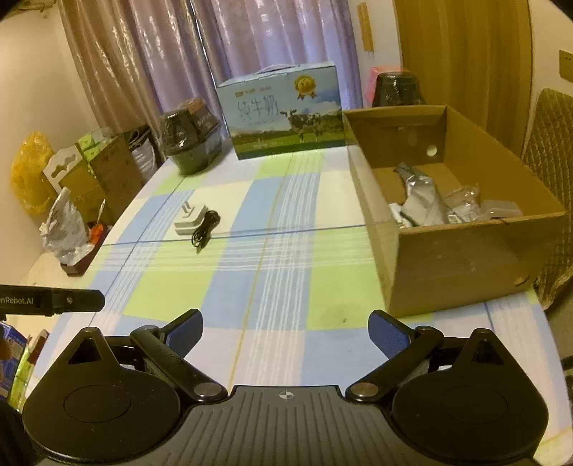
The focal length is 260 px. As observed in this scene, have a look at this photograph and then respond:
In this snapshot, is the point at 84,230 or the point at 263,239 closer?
the point at 263,239

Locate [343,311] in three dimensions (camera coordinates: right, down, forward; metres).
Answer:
(0.068, 0.074, 0.302)

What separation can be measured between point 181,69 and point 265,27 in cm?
55.4

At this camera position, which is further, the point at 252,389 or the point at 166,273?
the point at 166,273

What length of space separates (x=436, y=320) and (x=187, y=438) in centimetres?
29.5

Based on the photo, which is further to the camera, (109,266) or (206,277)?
(109,266)

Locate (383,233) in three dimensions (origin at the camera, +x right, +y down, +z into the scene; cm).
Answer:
(9.7, -1.5, 25.4)

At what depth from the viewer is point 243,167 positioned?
620 millimetres

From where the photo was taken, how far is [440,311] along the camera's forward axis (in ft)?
0.877

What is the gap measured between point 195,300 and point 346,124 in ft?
1.187

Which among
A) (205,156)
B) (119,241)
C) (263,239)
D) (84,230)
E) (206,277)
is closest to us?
(206,277)

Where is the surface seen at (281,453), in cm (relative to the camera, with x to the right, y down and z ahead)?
(-0.1, 3.8, 3.8)

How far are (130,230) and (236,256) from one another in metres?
0.313

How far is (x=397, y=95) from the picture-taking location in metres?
0.449

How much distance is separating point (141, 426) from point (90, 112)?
228.3cm

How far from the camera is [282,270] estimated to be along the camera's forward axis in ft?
1.215

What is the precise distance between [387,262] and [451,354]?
0.185 meters

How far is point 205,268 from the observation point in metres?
0.405

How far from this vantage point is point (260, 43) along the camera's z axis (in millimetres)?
1173

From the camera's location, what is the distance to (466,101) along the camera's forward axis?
0.588 metres

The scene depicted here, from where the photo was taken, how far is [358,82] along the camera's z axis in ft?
4.140

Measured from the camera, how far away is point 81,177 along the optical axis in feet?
3.251

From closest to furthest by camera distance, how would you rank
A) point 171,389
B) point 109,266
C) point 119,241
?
point 171,389 < point 109,266 < point 119,241
